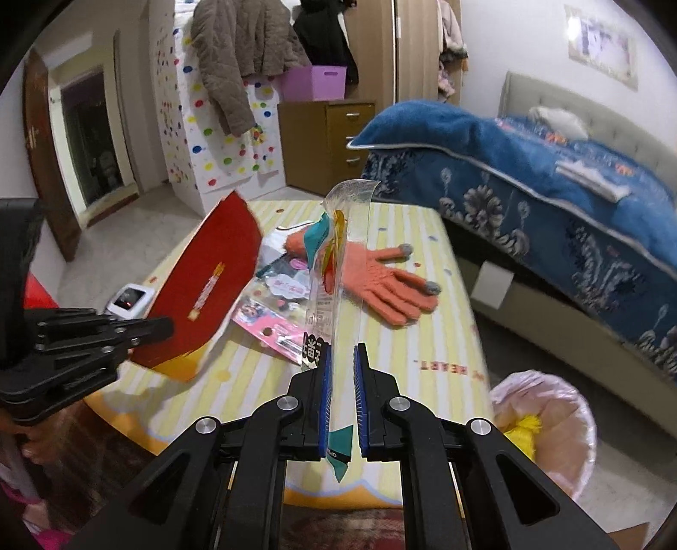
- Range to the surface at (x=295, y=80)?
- roughly 1.22 m
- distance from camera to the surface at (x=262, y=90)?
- roughly 1.28 m
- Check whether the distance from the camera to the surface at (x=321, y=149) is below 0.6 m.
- no
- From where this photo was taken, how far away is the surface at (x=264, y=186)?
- roughly 1.64 m
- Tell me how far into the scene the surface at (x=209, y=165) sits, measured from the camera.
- roughly 1.29 m
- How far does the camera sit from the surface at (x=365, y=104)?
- roughly 1.32 m
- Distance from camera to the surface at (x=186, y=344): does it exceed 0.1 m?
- yes
